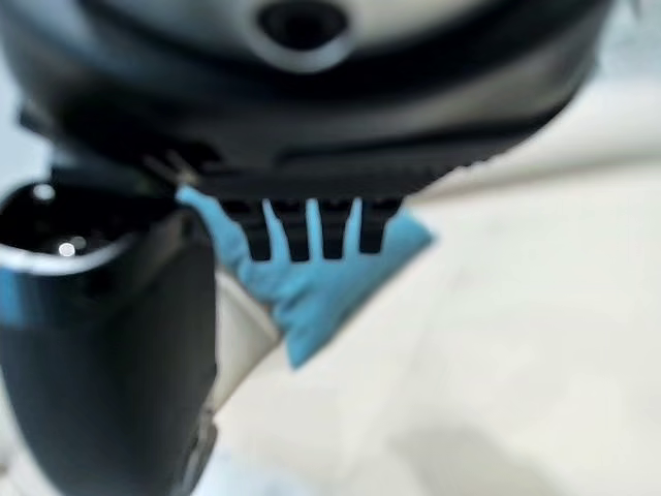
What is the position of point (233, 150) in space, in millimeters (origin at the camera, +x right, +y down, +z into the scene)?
(-19, -21, 60)

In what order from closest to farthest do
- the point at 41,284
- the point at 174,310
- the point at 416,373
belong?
the point at 41,284
the point at 174,310
the point at 416,373

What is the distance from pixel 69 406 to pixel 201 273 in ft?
0.163

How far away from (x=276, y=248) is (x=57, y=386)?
40.4 cm

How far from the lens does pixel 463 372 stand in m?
0.345

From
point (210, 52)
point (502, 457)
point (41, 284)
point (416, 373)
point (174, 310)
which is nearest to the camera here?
point (210, 52)

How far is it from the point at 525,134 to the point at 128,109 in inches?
2.82

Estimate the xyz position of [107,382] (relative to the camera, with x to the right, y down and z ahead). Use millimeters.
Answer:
(-59, 33, 83)

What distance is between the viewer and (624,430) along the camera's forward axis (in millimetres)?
237

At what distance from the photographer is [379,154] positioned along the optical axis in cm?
6.1

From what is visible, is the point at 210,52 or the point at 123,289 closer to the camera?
the point at 210,52

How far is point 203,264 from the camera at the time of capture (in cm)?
8.9

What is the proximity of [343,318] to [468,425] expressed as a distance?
24.0 centimetres

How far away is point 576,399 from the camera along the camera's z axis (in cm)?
27.1

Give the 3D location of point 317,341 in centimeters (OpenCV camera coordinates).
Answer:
(-1.9, 12.6, 47.6)

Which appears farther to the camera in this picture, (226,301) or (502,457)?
(226,301)

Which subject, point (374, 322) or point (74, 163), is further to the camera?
point (374, 322)

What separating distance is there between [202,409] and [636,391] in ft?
1.097

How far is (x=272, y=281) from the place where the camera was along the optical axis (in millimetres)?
486

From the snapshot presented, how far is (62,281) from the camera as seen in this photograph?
0.065 m

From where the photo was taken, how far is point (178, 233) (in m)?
0.077

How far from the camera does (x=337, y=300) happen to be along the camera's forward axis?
0.482 meters
